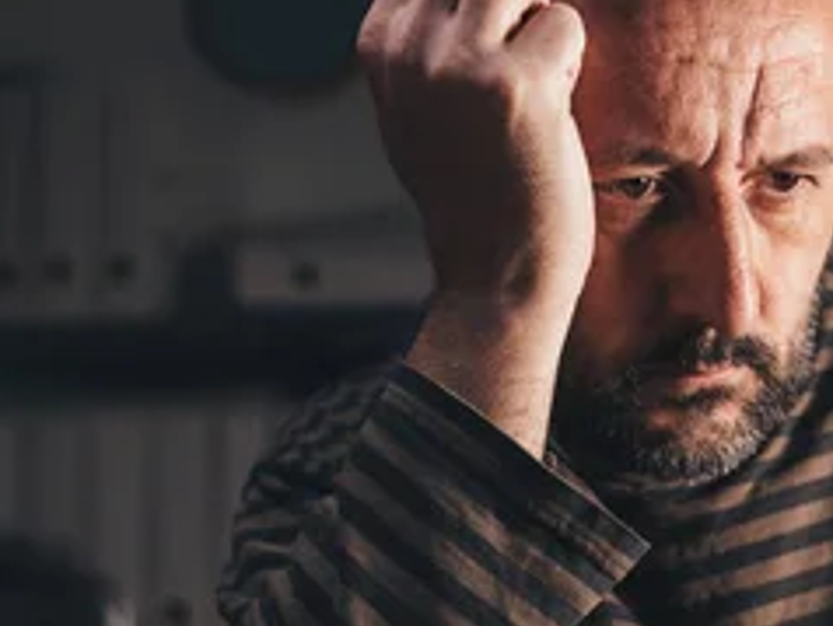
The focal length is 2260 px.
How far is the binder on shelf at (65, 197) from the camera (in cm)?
215.0
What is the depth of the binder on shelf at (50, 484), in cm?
212.7
